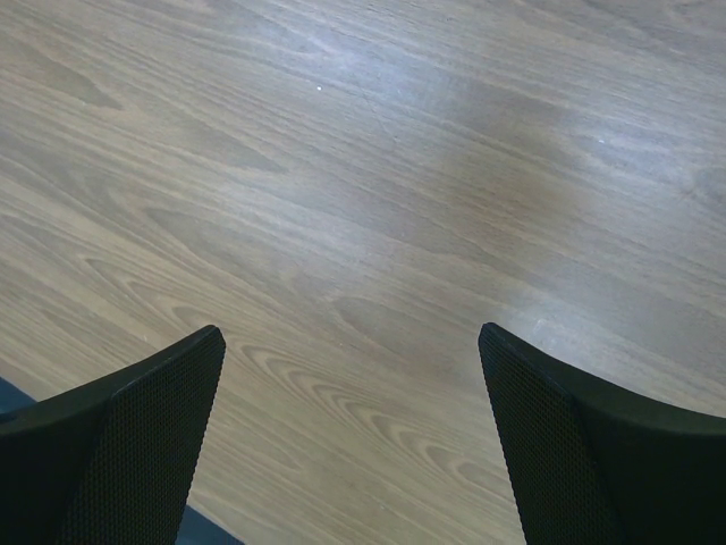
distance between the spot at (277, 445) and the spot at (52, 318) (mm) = 235
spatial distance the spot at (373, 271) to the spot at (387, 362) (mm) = 61
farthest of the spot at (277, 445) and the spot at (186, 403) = spot at (277, 445)
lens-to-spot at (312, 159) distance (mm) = 270
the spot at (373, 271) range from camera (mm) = 277
